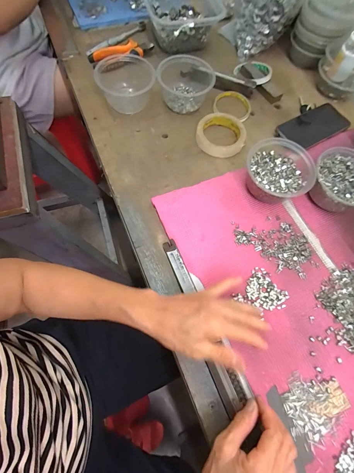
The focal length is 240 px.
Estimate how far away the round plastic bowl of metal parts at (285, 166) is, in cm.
43.1
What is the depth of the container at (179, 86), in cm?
51.4
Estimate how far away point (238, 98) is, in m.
0.541
